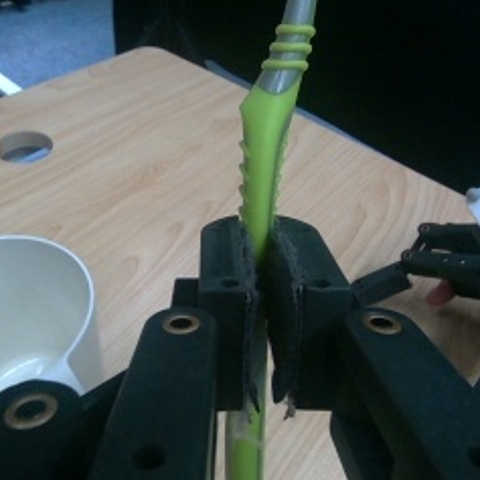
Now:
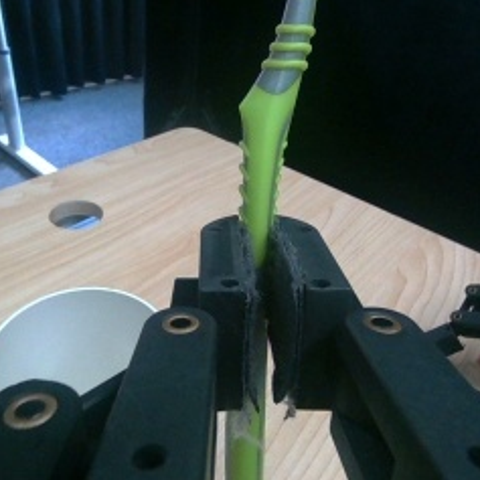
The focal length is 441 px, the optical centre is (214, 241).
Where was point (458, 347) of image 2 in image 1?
[408, 285]
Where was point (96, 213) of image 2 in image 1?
[46, 145]
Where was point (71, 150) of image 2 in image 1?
[39, 69]
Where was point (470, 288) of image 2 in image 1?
[423, 227]
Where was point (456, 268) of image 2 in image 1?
[418, 201]
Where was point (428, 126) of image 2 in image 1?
[413, 45]
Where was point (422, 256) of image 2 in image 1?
[385, 189]
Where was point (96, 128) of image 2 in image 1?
[64, 44]
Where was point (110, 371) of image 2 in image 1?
[45, 318]
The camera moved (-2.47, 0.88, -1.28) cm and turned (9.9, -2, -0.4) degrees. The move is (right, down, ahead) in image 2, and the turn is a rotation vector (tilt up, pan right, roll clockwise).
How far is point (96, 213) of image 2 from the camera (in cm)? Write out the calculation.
In image 1: (46, 145)
Lens distortion: small
Without the rotation = (46, 145) rotated by (-9.9, 2, 0.4) degrees = (67, 222)
Disparity in x = 67 - 96 = -29 px
Pixels from centre = 67 - 214 = -147 px
Depth = (focal length * move right - pixels from centre * move ahead) / disparity = (441 * (-2.47) - (-147) * (-1.28)) / (-29) = (-1089.27 - 188.16) / (-29) = -1277.43 / (-29) = 44.0 cm
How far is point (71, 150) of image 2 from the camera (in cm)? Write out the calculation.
In image 1: (39, 69)
Lens distortion: small
Without the rotation = (39, 69) rotated by (-9.9, 2, 0.4) degrees = (66, 153)
Disparity in x = 66 - 71 = -5 px, too small to triangulate
Depth ~ 181.3 cm
